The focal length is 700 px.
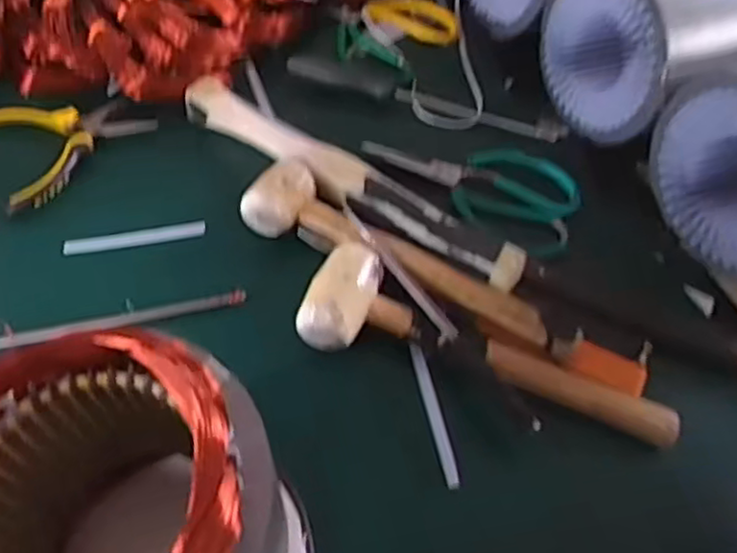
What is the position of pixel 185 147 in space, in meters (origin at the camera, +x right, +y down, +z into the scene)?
(-0.159, -0.112, 0.588)

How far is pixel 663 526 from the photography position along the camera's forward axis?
0.467 meters

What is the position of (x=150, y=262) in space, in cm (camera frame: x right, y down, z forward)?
(-17.2, -1.1, 53.8)

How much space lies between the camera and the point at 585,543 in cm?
47.0

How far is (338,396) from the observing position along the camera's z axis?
0.532m

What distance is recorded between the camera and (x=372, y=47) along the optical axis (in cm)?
69.9

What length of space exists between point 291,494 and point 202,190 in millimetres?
258

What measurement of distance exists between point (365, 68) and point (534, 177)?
0.202m

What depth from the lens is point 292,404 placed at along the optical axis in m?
0.545

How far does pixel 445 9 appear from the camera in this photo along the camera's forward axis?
748 mm

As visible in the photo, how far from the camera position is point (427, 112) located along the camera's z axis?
64.9 centimetres

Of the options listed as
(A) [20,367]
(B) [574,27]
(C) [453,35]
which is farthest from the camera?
(C) [453,35]

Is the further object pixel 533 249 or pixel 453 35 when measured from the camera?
pixel 453 35

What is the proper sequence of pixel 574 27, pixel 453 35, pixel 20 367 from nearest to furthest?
pixel 20 367, pixel 574 27, pixel 453 35

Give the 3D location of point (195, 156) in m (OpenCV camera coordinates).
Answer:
(-0.149, -0.102, 0.582)

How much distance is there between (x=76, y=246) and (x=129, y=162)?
88 mm

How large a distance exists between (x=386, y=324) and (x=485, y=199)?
158 mm

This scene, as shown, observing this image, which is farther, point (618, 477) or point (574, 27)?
point (574, 27)

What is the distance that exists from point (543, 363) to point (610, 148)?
0.242 meters

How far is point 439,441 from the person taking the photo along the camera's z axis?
0.474 metres

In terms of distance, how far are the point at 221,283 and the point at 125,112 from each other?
0.201 meters

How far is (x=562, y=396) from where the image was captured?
488 millimetres

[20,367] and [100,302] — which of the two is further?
[100,302]
